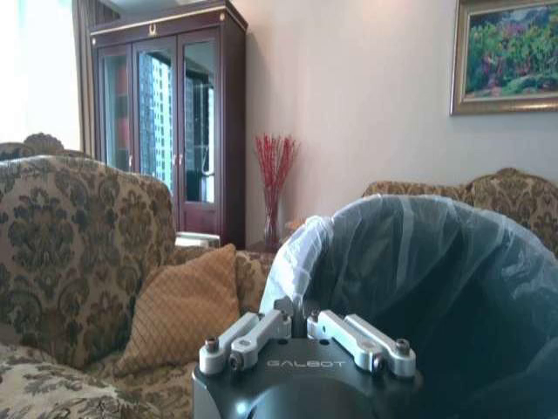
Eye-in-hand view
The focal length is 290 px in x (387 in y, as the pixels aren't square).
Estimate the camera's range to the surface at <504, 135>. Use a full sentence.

The surface at <504, 135> sits 2.09 m from the camera.

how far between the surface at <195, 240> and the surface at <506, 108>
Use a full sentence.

The distance from the surface at <195, 240> to the surface at <506, 108> is 2.39 m.

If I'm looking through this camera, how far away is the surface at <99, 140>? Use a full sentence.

Seen from the camera, the surface at <99, 140> lies at a depth of 2.85 m.

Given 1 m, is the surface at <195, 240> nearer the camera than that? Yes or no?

No.

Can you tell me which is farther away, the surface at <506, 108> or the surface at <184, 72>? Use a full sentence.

Of the surface at <506, 108> and the surface at <184, 72>, the more remote from the camera is the surface at <184, 72>.

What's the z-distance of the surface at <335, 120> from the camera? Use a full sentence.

The camera sees the surface at <335, 120> at a depth of 2.47 m.

